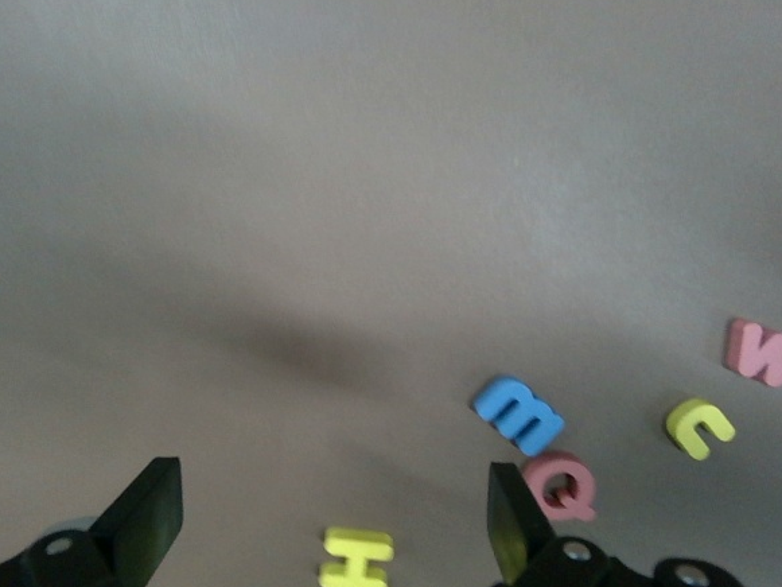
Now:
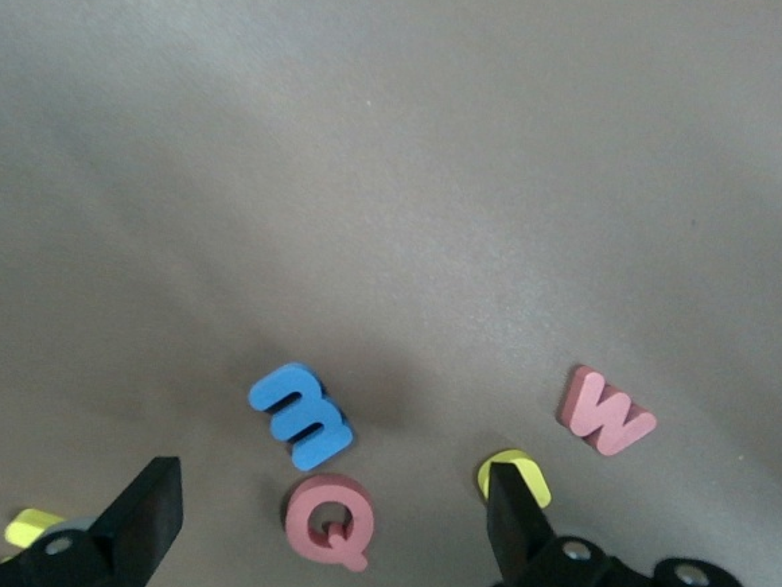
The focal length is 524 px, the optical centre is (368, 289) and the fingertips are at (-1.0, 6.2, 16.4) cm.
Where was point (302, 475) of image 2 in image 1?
[529, 459]
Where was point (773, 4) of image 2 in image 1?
out of view
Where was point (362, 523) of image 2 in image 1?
[585, 483]
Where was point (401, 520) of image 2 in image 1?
[614, 475]
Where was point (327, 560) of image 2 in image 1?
[563, 516]
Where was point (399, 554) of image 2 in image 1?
[616, 500]
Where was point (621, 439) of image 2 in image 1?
out of view
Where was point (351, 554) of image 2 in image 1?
[581, 508]
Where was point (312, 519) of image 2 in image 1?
[544, 489]
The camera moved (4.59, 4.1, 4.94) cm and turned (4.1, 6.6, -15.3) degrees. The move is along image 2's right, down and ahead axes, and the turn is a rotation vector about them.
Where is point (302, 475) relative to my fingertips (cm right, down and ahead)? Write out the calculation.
Same point in image 1: (529, 459)
Lens distortion: small
Corrected for the turn = (529, 459) rotated by (-4.1, -6.6, 15.3) degrees = (414, 526)
Shift in x = 414 - 302 = 112 px
Pixels from centre = 414 - 368 = 46 px
Depth = (focal length * move right - pixels from centre * move ahead) / shift = (524 * 4.59 - 46 * 4.94) / 112 = (2405.16 - 227.24) / 112 = 2177.92 / 112 = 19.4 cm
Right of the camera = (x - centre x) * depth / focal length = (302 - 368) * 19.4 / 524 = -2.4 cm
Down from the camera = (y - centre y) * depth / focal length = (475 - 289) * 19.4 / 524 = 6.9 cm
Offset = (right, down, depth) - fingertips = (-2.4, 6.9, 19.4) - (-1.0, 6.2, 16.4) = (-1.4, 0.7, 3.0) cm
Between the fingers? no
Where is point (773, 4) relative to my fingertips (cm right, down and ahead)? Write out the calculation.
Same point in image 1: out of view, so can't triangulate
Depth by eye: about 18.5 cm
Right of the camera = (x - centre x) * depth / focal length = (773 - 368) * 18.5 / 524 = 14.3 cm
Down from the camera = (y - centre y) * depth / focal length = (4 - 289) * 18.5 / 524 = -10.1 cm
Offset = (right, down, depth) - fingertips = (14.3, -10.1, 18.5) - (-1.0, 6.2, 16.4) = (15.3, -16.3, 2.1) cm
Between the fingers? no
